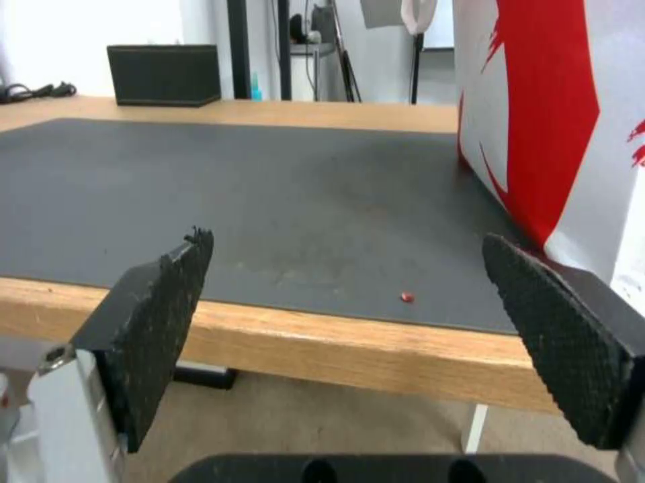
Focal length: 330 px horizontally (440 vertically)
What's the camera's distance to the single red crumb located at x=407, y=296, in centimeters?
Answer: 21.9
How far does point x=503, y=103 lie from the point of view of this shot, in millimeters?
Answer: 228
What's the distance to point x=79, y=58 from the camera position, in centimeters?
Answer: 86.0
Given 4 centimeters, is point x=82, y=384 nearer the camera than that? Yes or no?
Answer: No.
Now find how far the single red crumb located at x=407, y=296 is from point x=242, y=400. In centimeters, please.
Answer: 104.1
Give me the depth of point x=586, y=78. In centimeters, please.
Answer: 16.9
